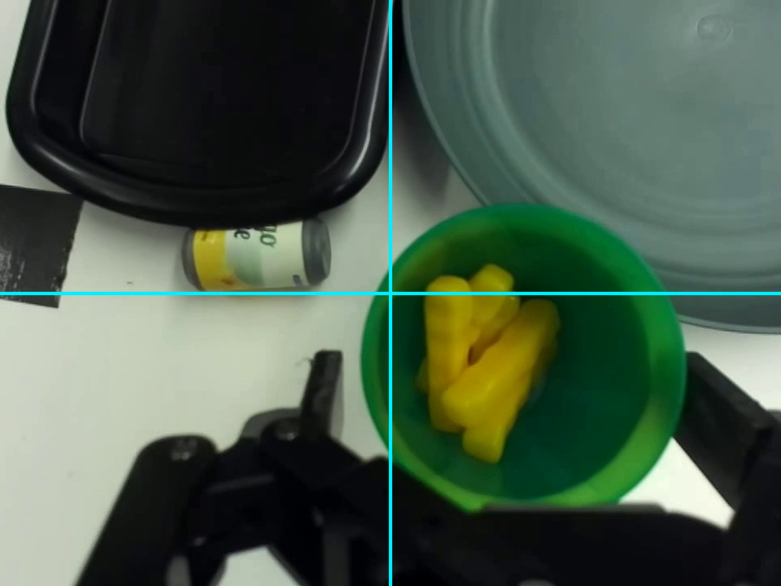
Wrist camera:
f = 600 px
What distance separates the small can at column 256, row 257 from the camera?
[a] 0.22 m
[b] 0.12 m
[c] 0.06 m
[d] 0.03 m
[a]

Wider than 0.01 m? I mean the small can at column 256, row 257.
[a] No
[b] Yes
[b]

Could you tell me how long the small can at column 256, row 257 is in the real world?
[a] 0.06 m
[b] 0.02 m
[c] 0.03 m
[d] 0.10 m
[a]

